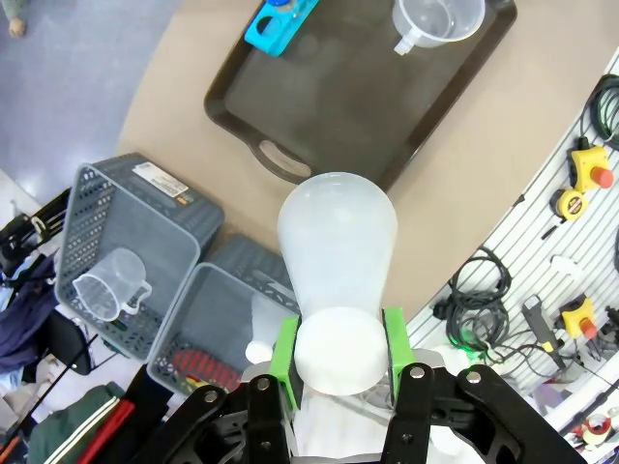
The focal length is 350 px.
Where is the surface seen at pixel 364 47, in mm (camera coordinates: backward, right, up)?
(-421, 71, 255)

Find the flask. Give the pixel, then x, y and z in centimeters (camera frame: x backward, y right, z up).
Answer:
(338, 243), at (-17.3, 1.3, -0.3)

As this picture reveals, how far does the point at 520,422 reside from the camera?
74 millimetres

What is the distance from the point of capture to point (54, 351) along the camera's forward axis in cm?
156.5

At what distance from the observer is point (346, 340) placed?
0.403 feet

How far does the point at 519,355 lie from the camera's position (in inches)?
28.70

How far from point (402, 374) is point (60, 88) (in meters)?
2.040

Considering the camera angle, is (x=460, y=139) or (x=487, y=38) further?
(x=460, y=139)

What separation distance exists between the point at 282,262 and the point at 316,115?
23.8 centimetres

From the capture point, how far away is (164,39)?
446mm

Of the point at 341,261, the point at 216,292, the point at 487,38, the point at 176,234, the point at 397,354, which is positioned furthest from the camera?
the point at 216,292

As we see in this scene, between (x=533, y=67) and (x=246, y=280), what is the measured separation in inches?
20.35

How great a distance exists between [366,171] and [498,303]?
1.501 feet

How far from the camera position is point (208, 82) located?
1.544ft

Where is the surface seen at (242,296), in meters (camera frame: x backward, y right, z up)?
(-0.616, -0.124, -0.105)

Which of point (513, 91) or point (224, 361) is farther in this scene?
point (224, 361)

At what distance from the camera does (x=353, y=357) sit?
12.2 centimetres

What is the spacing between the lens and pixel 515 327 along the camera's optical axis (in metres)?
0.731
